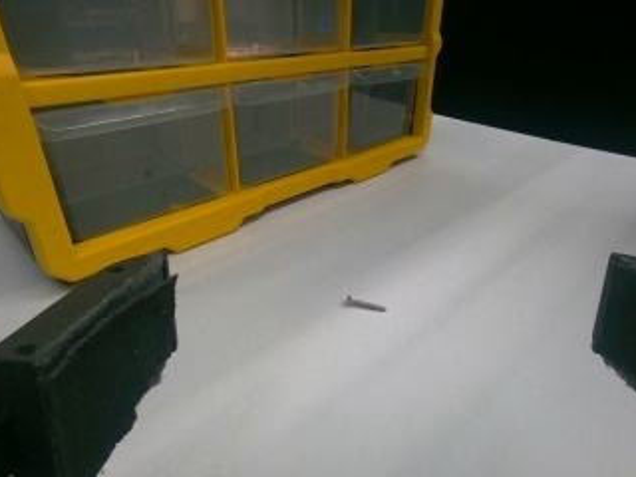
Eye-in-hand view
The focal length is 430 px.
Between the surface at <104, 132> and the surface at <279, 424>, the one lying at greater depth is the surface at <104, 132>.
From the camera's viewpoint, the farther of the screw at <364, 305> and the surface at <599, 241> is the surface at <599, 241>.
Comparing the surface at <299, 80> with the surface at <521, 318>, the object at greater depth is the surface at <299, 80>.
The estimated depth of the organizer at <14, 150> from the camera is 22.2 cm.
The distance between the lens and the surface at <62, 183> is 25.2 cm.
